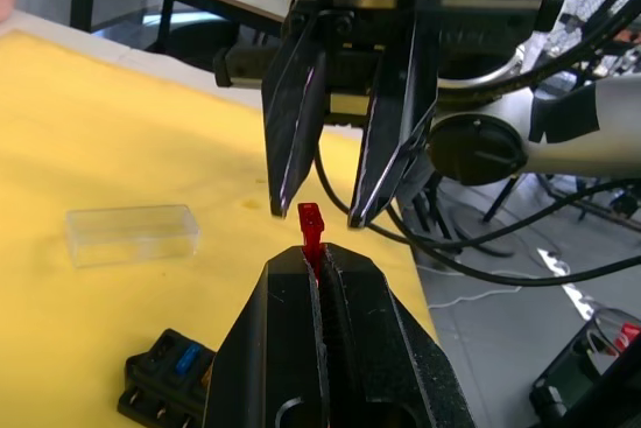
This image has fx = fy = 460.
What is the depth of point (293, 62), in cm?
13.2
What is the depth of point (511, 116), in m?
0.28
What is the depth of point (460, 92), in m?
0.26
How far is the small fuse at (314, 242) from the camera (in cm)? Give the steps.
Physical span: about 1.5 cm
Edge pixels: (309, 203), (319, 271)
Apparent span = sqrt((319 - 309)^2 + (271 - 203)^2) = 69 px
Depth = focal length * physical span / apparent span = 460 * 1.5 / 69 = 10.0 cm
